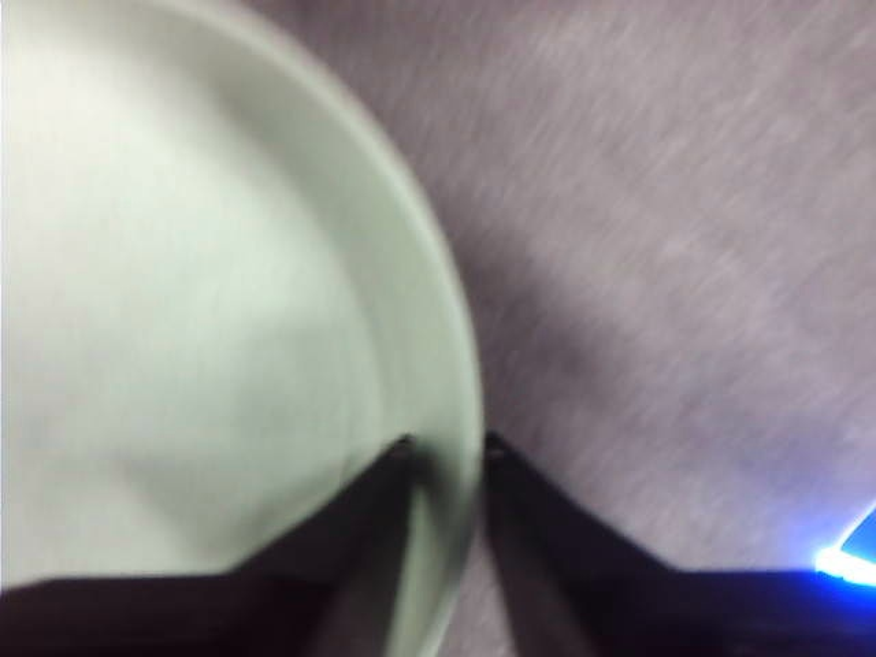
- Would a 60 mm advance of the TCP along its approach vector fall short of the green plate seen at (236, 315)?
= Nope.
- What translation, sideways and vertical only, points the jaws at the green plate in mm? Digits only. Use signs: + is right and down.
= (-51, -22)
